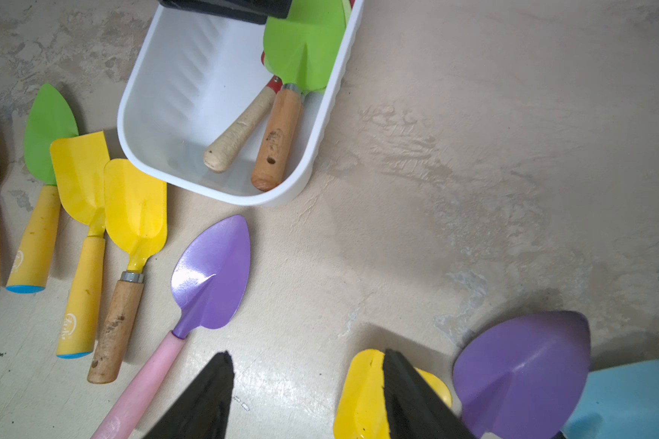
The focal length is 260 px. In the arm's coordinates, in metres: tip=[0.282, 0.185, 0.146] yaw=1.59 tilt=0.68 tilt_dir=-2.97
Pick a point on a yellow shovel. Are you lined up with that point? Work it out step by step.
Yellow shovel: pixel (135, 194)
Going straight down, the gripper lands at: (326, 319)
Gap right in the picture: about -0.183 m
Gap up in the picture: about 0.108 m
Picture right, in the arm's axes = (cos(yaw), sin(yaw)) = (cos(1.59), sin(1.59)) = (-0.019, 1.000)
Picture up, in the arm's axes = (-sin(yaw), cos(yaw)) = (-1.000, -0.019)
Move = gap right * picture right + gap up * picture up = -0.183 * (-0.019, 1.000) + 0.108 * (-1.000, -0.019) = (-0.105, -0.185) m
Target = tip + move = (0.282, 0.185) + (-0.105, -0.185) = (0.177, 0.000) m
Distance to move = sqrt((-0.105)^2 + (-0.185)^2) = 0.213 m
Lined up (within 0.02 m)? 0.213 >= 0.02, so no
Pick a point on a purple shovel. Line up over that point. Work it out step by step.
Purple shovel: pixel (523, 368)
Going straight down, the gripper lands at: (326, 319)
Gap right in the picture: about 0.149 m
Gap up in the picture: about -0.029 m
Picture right, in the arm's axes = (cos(yaw), sin(yaw)) = (cos(1.59), sin(1.59)) = (-0.019, 1.000)
Picture up, in the arm's axes = (-sin(yaw), cos(yaw)) = (-1.000, -0.019)
Move = gap right * picture right + gap up * picture up = 0.149 * (-0.019, 1.000) + (-0.029) * (-1.000, -0.019) = (0.026, 0.150) m
Target = tip + move = (0.282, 0.185) + (0.026, 0.150) = (0.308, 0.335) m
Distance to move = sqrt(0.026^2 + 0.150^2) = 0.152 m
Lined up before the move (within 0.02 m)? 0.152 >= 0.02, so no
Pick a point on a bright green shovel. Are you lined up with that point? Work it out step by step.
Bright green shovel: pixel (50, 123)
Going straight down, the gripper lands at: (326, 319)
Gap right in the picture: about -0.302 m
Gap up in the picture: about 0.190 m
Picture right, in the arm's axes = (cos(yaw), sin(yaw)) = (cos(1.59), sin(1.59)) = (-0.019, 1.000)
Picture up, in the arm's axes = (-sin(yaw), cos(yaw)) = (-1.000, -0.019)
Move = gap right * picture right + gap up * picture up = -0.302 * (-0.019, 1.000) + 0.190 * (-1.000, -0.019) = (-0.184, -0.306) m
Target = tip + move = (0.282, 0.185) + (-0.184, -0.306) = (0.098, -0.121) m
Distance to move = sqrt((-0.184)^2 + (-0.306)^2) = 0.357 m
Lined up (within 0.02 m)? 0.357 >= 0.02, so no
